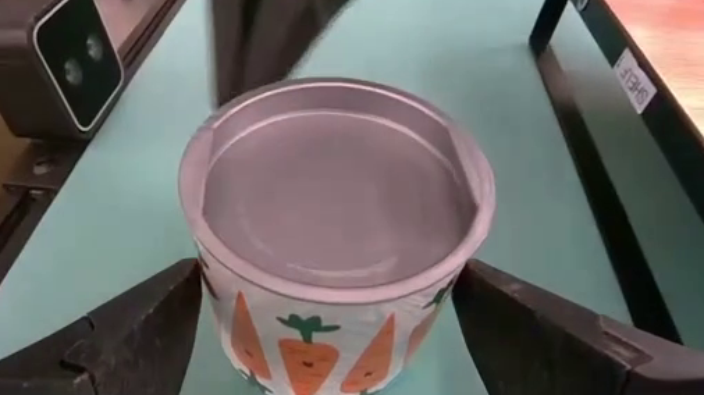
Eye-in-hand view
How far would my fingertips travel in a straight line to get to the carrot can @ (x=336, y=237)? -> About 0.8 in.
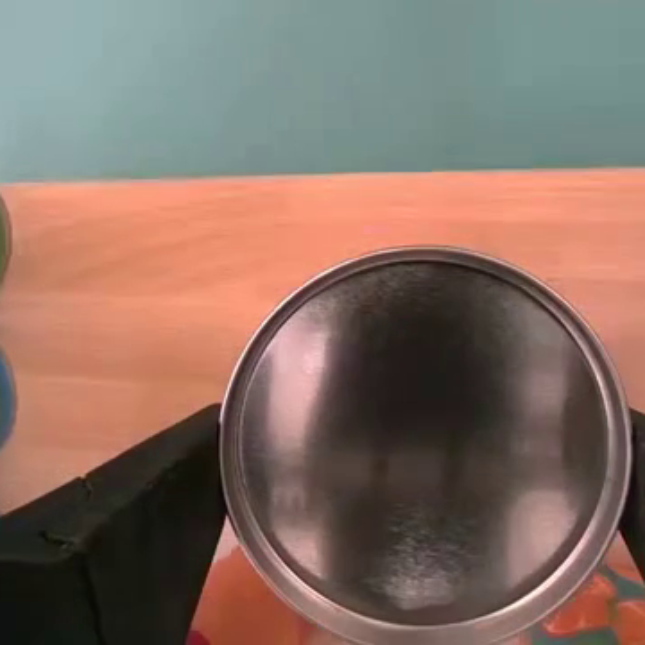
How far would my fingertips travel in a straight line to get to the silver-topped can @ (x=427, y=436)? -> About 0.5 in.
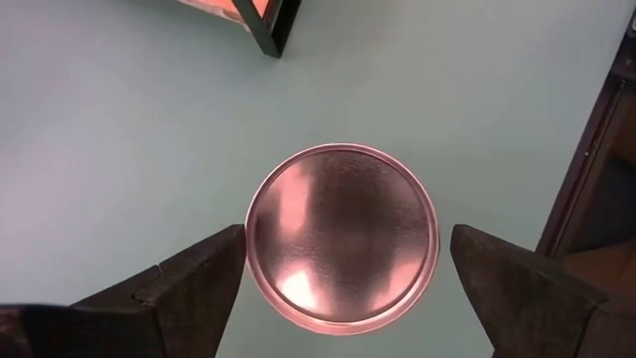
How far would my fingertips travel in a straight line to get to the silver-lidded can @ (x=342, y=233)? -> About 0.3 in.
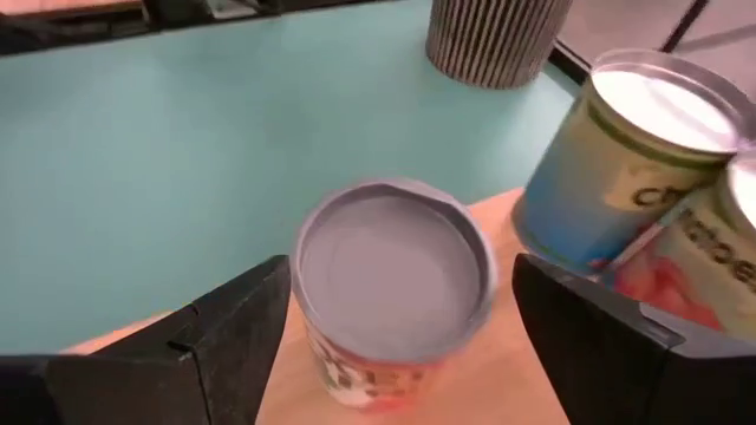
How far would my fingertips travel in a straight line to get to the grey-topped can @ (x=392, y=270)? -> About 0.3 in.
